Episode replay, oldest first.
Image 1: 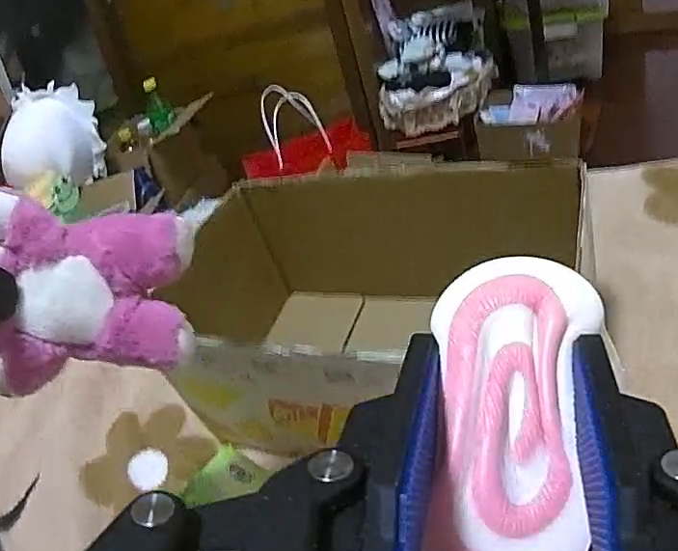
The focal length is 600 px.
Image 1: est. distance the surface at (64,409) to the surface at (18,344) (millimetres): 292
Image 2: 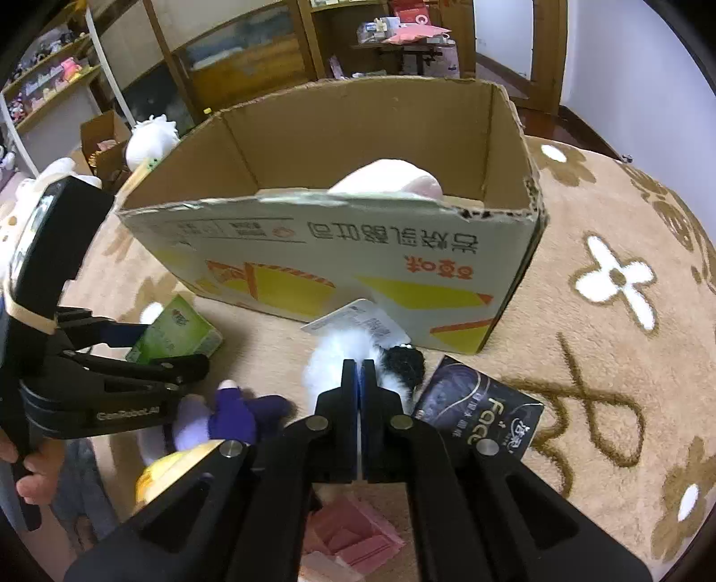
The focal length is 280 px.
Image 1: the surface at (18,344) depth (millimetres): 211
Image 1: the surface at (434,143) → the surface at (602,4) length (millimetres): 624
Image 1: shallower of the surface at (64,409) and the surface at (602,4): surface at (64,409)
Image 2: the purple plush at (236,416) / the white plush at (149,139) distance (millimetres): 1039
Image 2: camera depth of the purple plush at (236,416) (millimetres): 128
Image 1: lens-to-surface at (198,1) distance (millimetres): 1457
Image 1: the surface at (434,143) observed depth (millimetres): 1329
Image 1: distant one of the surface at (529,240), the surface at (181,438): surface at (181,438)
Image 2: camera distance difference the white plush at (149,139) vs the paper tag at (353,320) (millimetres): 498
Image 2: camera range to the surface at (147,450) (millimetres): 104
